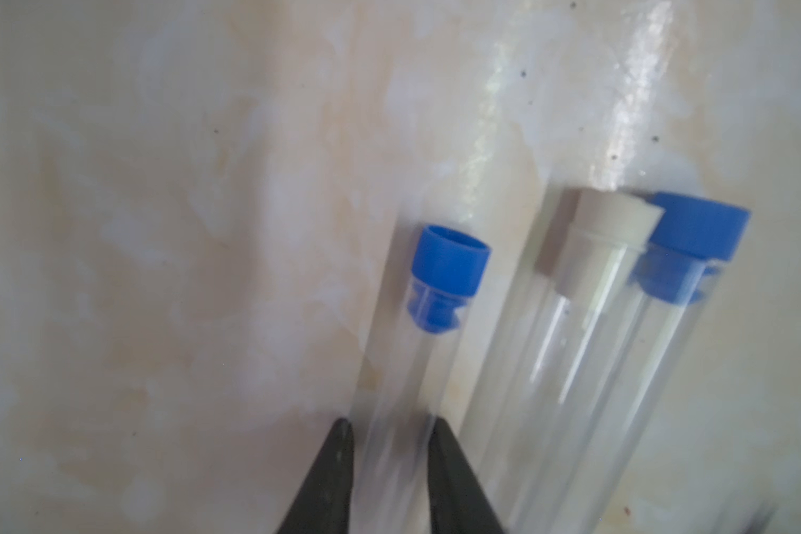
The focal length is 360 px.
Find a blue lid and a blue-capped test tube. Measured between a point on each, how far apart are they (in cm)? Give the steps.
Blue lid: pixel (702, 227), depth ≈ 6.9 cm
Blue-capped test tube: pixel (451, 255), depth ≈ 7.6 cm
Gap in the image plane ≈ 4.8 cm
Depth gap = 7.6 - 6.9 = 0.7 cm
Total distance = sqrt(gap in the image plane^2 + depth gap^2) = sqrt(4.8^2 + 0.7^2) = 4.9 cm
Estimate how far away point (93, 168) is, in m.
0.088
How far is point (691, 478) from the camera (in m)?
0.094
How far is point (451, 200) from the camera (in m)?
0.084
